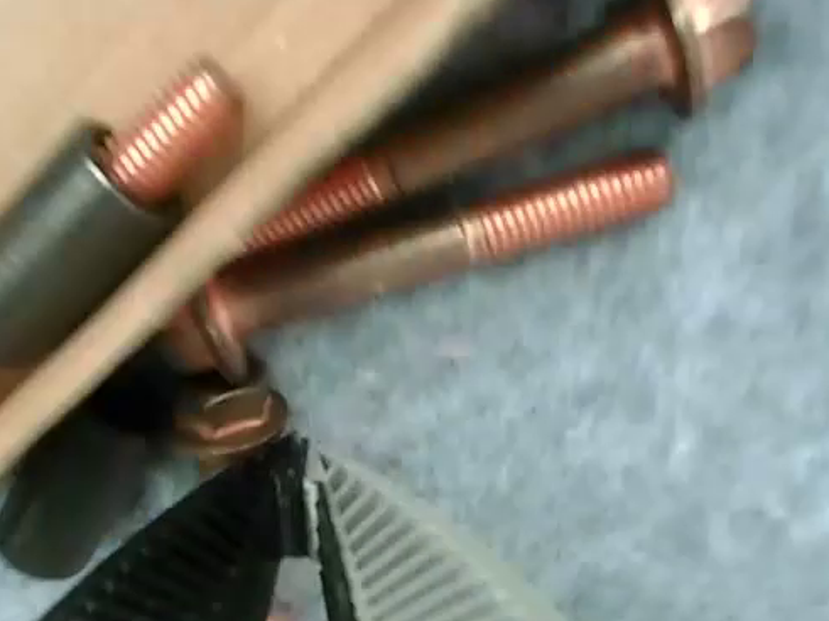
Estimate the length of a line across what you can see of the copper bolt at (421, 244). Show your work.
Actual size ≈ 8.1 cm
Edge pixels: (163, 348), (652, 153)
Apparent size = sqrt((652 - 163)^2 + (348 - 153)^2) = 526 px
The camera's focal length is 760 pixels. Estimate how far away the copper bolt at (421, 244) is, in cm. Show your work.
Depth = focal length * actual size / apparent size = 760 * 8.1 / 526 = 11.7 cm
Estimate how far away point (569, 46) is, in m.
0.10
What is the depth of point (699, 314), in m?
0.12
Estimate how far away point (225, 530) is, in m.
0.11
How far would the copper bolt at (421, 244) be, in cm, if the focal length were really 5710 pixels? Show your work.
Depth = focal length * actual size / apparent size = 5710 * 8.1 / 526 = 87.9 cm
